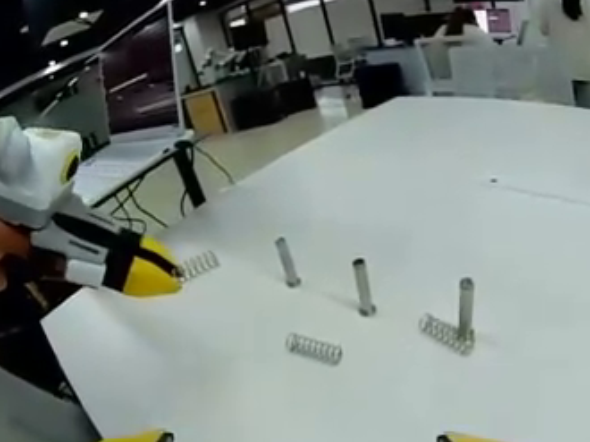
<question>i need the depth for point <367, 244>
Answer in cm. No need to be exact.</question>
<answer>About 45 cm.</answer>
<question>i need the depth for point <462, 301>
Answer in cm. No need to be exact.</question>
<answer>About 27 cm.</answer>
<question>i need the depth for point <201, 194>
Answer in cm. No need to be exact.</question>
<answer>About 87 cm.</answer>
